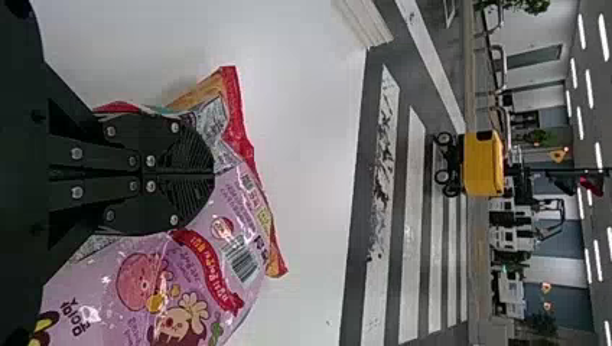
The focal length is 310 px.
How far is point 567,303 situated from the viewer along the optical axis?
1043.9 centimetres

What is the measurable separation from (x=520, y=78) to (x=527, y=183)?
502.6 cm

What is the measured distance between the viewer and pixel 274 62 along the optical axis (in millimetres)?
335

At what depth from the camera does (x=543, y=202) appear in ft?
31.353

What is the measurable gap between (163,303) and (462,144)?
168.45 inches

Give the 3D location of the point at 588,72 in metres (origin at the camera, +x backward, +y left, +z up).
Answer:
(-8.406, -7.489, 2.678)

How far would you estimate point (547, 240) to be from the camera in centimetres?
1129.7

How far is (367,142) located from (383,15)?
126.5 cm

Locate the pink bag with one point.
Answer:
(145,265)

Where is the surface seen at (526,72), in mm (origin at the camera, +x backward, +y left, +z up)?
(-10722, -7424, 3421)

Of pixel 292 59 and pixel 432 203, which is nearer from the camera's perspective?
pixel 292 59

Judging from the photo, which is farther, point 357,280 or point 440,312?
point 440,312

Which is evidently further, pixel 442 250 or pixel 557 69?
pixel 557 69

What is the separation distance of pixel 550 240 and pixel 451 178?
10406 mm

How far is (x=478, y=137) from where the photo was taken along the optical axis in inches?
147.98

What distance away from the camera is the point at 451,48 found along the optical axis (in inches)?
211.50

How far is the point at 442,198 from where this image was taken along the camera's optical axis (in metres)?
4.186

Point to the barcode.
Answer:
(241,260)

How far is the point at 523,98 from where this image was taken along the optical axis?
11.743 m
